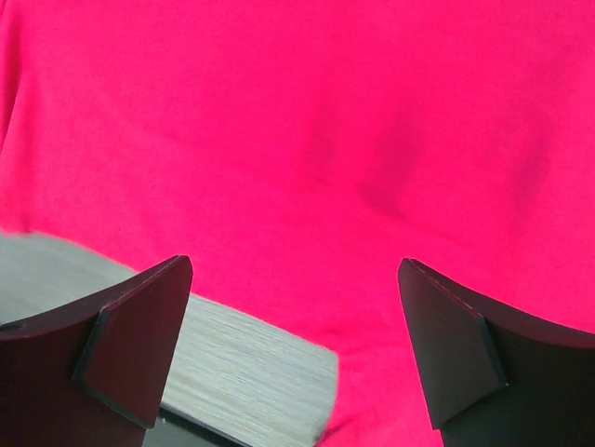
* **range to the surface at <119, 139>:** 0.285 meters
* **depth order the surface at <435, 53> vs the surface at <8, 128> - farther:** the surface at <8, 128>
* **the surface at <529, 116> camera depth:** 0.207 meters
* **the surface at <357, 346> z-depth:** 0.269 meters
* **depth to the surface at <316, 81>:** 0.235 meters
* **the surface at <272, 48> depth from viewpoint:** 0.238 meters
